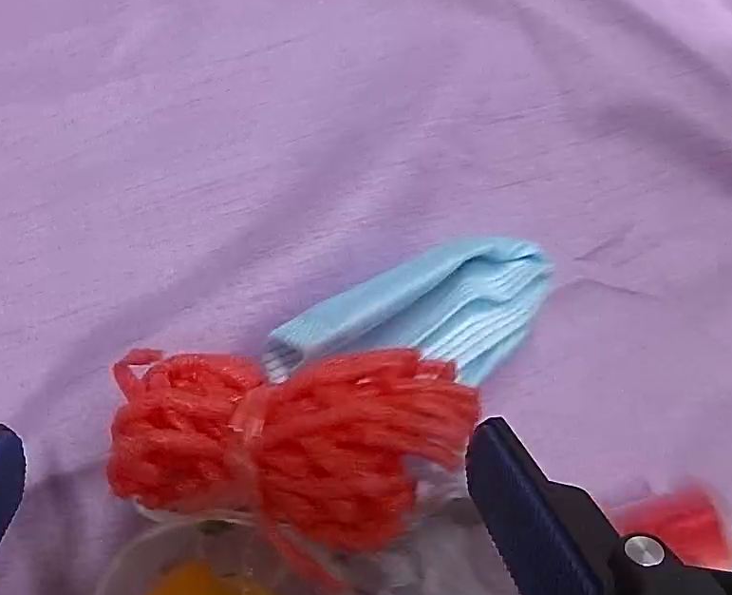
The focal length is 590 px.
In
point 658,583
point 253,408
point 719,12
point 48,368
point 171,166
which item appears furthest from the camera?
point 719,12

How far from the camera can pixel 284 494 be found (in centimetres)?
9.8

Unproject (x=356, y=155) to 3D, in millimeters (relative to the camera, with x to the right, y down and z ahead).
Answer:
(-2, -45, 184)

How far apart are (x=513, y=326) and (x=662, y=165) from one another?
0.122 m

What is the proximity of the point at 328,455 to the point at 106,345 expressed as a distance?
8.3cm

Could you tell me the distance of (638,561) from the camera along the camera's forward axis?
2.91 inches

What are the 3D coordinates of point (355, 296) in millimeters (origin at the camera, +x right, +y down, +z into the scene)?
(-2, 0, 142)

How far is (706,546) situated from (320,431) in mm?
107

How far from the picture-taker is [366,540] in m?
0.102

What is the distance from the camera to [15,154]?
0.527 ft

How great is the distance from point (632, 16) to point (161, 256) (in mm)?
244

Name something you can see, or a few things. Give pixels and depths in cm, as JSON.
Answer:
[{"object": "purple tablecloth", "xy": [151, 60], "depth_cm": 18.3}, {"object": "red lid", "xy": [678, 516], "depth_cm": 12.9}, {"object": "blue face mask", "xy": [426, 307], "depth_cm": 14.2}]

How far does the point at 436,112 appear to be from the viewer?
0.645 feet

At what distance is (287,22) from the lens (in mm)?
200

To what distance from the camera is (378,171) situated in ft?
0.601

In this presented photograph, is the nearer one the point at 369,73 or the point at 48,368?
the point at 48,368

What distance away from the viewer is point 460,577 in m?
0.123

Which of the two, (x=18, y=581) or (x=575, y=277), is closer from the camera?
(x=18, y=581)
